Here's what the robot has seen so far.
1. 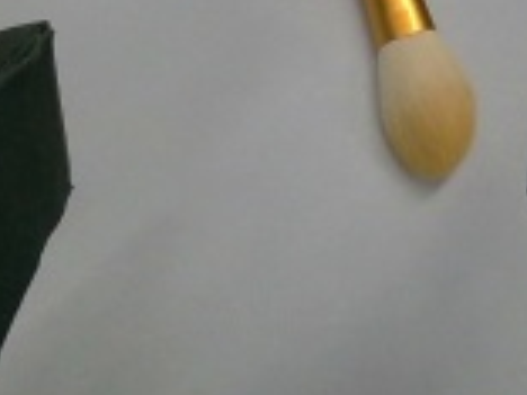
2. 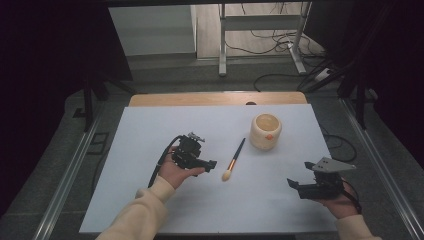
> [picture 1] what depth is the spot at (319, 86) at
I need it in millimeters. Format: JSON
{"value_mm": 196}
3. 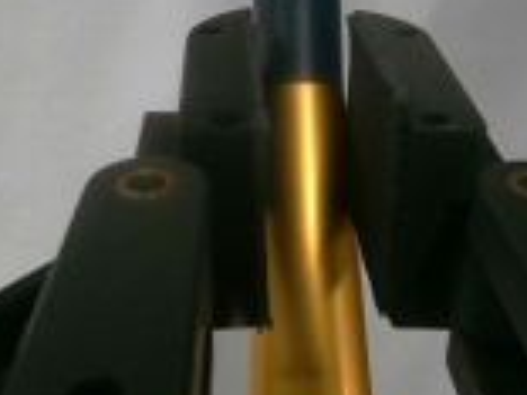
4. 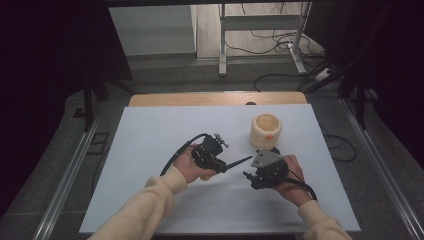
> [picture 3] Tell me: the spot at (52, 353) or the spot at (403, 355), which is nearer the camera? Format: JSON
{"value": "spot at (52, 353)"}
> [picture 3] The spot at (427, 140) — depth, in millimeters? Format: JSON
{"value_mm": 83}
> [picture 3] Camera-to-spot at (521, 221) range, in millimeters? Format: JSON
{"value_mm": 74}
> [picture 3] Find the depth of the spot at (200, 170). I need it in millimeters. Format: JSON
{"value_mm": 81}
